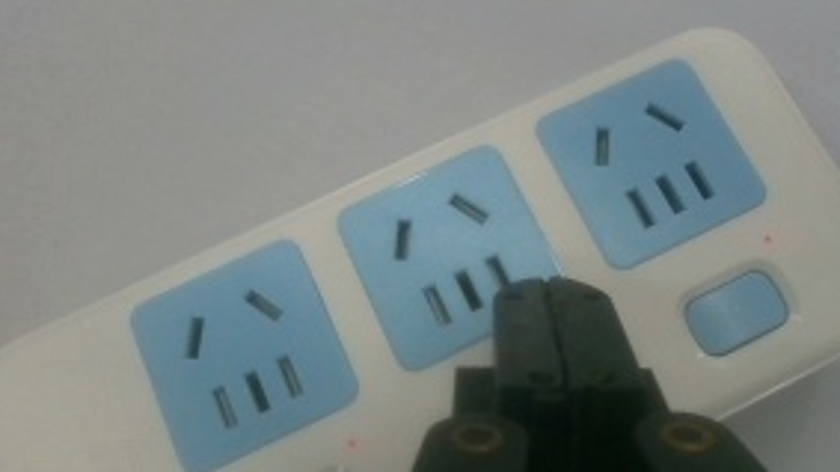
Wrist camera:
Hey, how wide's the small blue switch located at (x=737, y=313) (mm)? The small blue switch located at (x=737, y=313): about 11 mm.
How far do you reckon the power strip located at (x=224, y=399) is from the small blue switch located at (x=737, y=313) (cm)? Best guess: 9.3 cm.
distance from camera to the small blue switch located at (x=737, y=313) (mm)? Somewhere near 116 mm.
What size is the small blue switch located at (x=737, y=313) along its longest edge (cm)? Around 1.8 cm, longest side.
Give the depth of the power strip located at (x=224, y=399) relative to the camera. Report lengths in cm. Depth: 11.5 cm.
